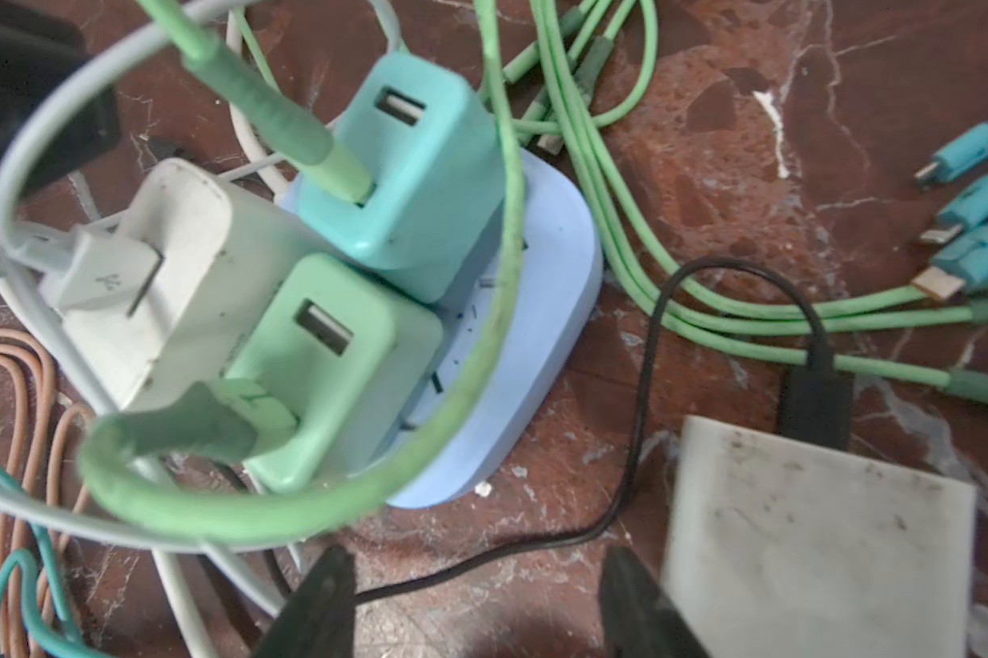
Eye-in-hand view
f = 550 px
If you wanted to hide one of these under the other, which would go on top, the white plug @ (x=108, y=272) or the teal plug @ (x=418, y=129)? Answer in JSON.
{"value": "the teal plug"}
Reading the picture like a line of English text, which of the white adapter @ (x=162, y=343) or the teal plug @ (x=418, y=129) would you reach last? Answer in JSON.
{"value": "the teal plug"}
In a 1x2 grid whose cells are indexed by decreasing x, which cell contains the white plug @ (x=108, y=272), column 1 or column 0? Answer in JSON.
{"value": "column 1"}
Answer true or false: the teal plug @ (x=418, y=129) is to the left of the white plug @ (x=108, y=272). Answer in JSON.
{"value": "false"}
If the robot must push one through a tight opening, which is the safer choice, the teal plug @ (x=418, y=129) or the white plug @ (x=108, y=272)? Answer in JSON.
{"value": "the white plug"}
If a waterline drawn on the image rose steadily from its bottom edge, which of the teal plug @ (x=418, y=129) or the white adapter would it reach first? Answer in JSON.
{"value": "the white adapter"}
